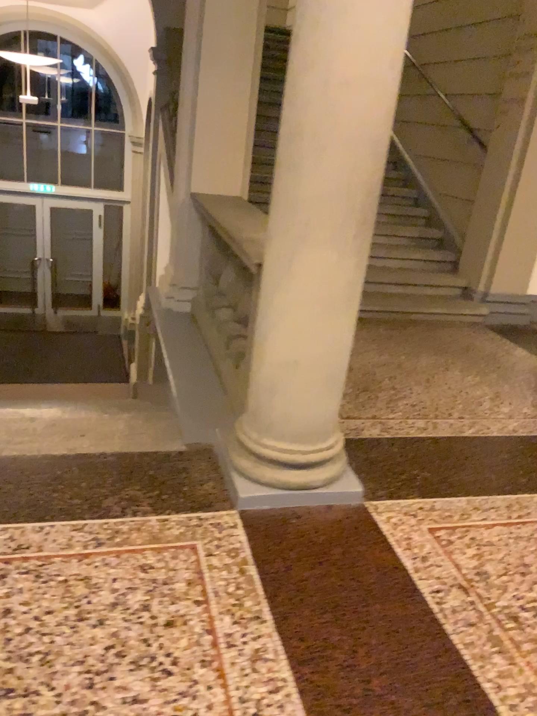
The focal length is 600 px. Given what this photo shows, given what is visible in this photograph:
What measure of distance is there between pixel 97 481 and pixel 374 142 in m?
1.63

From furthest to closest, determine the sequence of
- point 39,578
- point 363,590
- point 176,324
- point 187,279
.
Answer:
point 187,279 → point 176,324 → point 363,590 → point 39,578

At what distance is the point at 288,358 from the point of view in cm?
223

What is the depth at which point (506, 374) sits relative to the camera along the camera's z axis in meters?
4.05

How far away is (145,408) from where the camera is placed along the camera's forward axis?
305 cm

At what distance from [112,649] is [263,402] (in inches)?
40.1

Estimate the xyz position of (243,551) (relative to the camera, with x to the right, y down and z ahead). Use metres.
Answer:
(-0.08, 0.70, 2.07)

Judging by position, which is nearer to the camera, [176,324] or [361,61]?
[361,61]

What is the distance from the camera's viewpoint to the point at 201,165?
4.22m

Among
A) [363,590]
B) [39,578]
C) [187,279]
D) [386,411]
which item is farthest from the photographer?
[187,279]

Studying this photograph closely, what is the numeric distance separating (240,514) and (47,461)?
32.9 inches

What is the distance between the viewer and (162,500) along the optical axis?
229 cm

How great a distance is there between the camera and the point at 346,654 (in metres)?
1.72

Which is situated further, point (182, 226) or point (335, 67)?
point (182, 226)

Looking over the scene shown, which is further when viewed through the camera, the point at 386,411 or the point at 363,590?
the point at 386,411

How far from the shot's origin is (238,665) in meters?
1.63

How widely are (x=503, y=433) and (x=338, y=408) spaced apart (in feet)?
2.99

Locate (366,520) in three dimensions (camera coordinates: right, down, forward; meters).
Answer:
(0.38, 0.66, 2.32)

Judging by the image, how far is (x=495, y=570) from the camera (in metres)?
2.12

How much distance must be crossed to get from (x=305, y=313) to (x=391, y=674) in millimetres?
1169

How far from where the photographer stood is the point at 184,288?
181 inches

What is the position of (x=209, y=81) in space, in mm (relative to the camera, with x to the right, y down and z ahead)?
(-393, -1831, 4059)

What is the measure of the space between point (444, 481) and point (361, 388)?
0.94 meters
